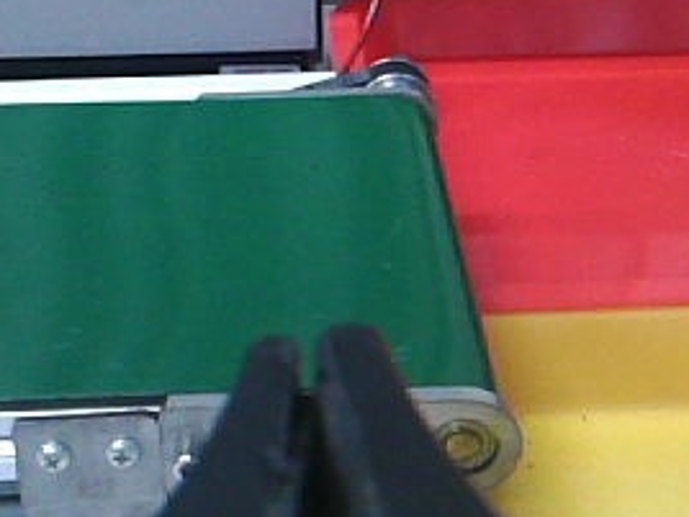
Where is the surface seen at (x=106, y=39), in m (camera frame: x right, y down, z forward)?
(-0.113, -0.103, 0.590)

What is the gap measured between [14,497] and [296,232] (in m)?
0.100

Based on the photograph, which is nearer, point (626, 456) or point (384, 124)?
point (626, 456)

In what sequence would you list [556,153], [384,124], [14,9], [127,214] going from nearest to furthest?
[127,214]
[384,124]
[556,153]
[14,9]

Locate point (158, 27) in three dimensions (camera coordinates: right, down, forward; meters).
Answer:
(-0.088, -0.108, 0.586)

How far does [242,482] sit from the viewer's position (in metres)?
0.088

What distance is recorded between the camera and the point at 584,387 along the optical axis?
39.1 centimetres

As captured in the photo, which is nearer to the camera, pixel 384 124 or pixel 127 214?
pixel 127 214

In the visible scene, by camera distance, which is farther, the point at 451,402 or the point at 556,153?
the point at 556,153

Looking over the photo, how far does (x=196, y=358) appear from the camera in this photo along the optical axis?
305mm

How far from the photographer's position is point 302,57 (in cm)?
60.3

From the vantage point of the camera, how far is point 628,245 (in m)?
0.465

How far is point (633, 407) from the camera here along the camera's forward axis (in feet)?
1.282

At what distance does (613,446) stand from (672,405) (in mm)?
26

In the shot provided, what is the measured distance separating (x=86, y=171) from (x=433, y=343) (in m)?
0.129

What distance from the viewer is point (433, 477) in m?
0.089

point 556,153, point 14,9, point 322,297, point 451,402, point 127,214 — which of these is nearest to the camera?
point 451,402

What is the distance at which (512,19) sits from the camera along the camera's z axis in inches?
22.87

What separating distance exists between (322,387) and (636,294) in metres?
0.299

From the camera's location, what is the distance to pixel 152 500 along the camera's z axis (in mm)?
300

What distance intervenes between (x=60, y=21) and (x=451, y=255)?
307 mm

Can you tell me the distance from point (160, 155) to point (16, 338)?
9.4 centimetres

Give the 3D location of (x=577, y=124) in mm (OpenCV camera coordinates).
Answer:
(99, -57, 541)
